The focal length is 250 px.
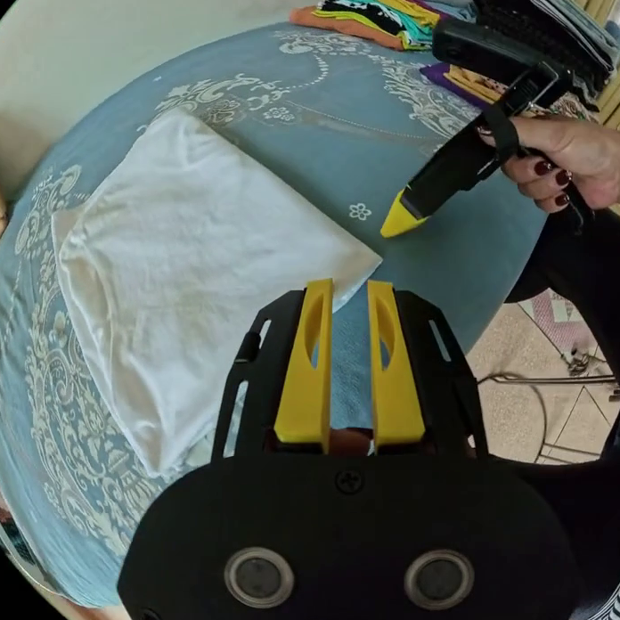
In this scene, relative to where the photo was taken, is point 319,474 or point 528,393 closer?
point 319,474

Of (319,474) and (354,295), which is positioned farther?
(354,295)

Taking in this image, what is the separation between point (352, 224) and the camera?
324 mm

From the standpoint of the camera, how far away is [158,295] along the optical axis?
0.309 metres

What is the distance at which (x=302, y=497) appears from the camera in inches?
1.88

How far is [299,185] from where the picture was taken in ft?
1.145

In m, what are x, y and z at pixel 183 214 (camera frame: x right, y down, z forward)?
(-0.197, -0.140, 0.341)

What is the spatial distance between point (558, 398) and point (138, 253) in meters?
1.666

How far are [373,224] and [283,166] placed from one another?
17.8 centimetres

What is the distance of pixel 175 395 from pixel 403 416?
0.287 metres

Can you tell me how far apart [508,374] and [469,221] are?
0.965 metres

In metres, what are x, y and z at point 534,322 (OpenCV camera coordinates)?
(1.117, 0.086, 0.933)

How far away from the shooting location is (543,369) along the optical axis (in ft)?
2.856

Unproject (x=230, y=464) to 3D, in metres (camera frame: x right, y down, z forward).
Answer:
(-0.021, 0.038, 0.055)

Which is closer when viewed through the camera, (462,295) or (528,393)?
(462,295)

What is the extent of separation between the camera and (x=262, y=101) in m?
0.439

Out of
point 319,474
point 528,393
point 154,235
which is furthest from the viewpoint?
point 528,393

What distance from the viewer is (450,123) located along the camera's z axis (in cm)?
38.3

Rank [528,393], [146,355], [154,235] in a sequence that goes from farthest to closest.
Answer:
[528,393]
[154,235]
[146,355]

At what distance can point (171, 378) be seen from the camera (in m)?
0.275

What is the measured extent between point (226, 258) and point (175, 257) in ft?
0.265

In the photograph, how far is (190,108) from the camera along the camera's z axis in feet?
1.503

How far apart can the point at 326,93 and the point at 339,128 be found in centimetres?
15.4
